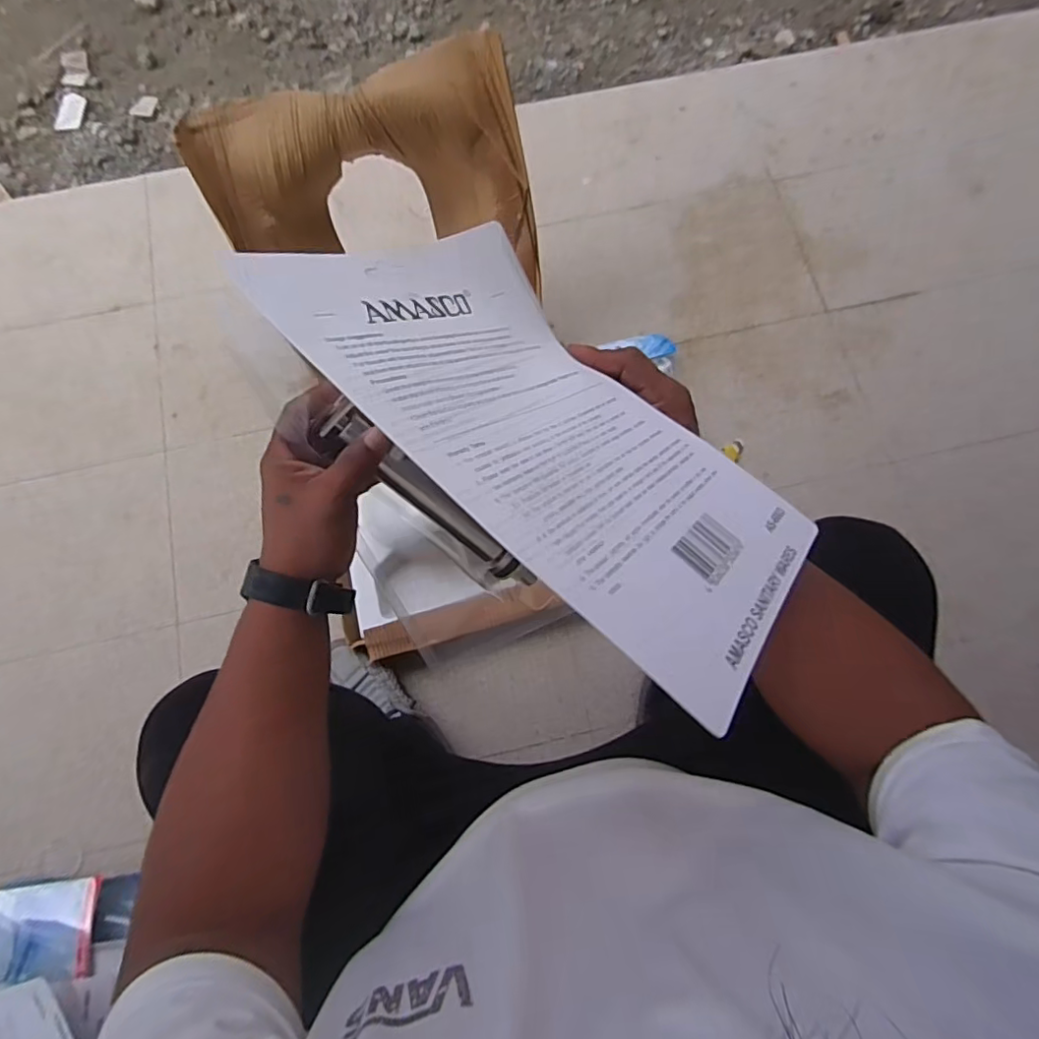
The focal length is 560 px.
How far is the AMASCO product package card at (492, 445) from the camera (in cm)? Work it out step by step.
Edge pixels: (241, 253), (732, 718)
Actual size ≈ 37.1 cm
Apparent size = √((732 - 241)² + (718 - 253)²) = 676 px
Distance from the camera = focal length × actual size / apparent size = 560 × 37.1 / 676 = 30.7 cm
